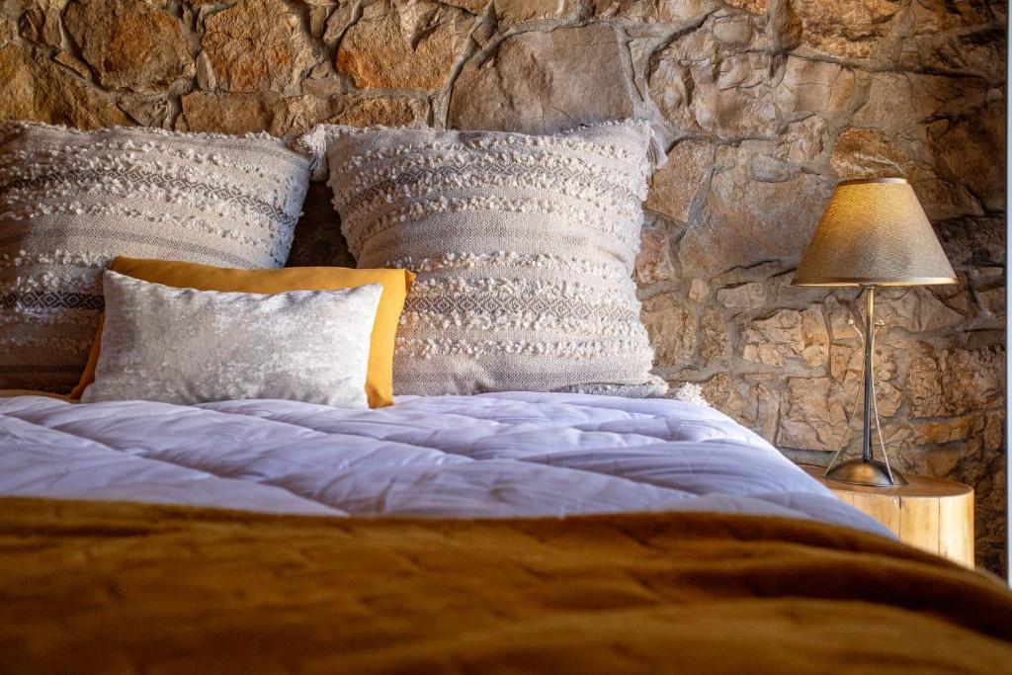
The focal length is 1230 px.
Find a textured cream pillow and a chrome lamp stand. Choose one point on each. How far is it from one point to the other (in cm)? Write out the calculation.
Textured cream pillow: at (504, 252), depth ≈ 222.6 cm
Chrome lamp stand: at (868, 462), depth ≈ 233.3 cm
Offset in the image plane ≈ 79.0 cm
Depth offset = 233.3 − 222.6 = 10.7 cm
Total distance = √(offset in the image plane² + depth offset²) = √(79.0² + 10.7²) = 79.7 cm
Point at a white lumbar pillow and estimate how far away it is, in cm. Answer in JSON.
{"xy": [233, 344], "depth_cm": 198.7}
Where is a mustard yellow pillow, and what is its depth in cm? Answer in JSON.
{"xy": [283, 284], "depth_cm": 215.2}
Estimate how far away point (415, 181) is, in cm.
233.2
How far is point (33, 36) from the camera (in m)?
2.740
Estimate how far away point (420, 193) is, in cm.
231.6
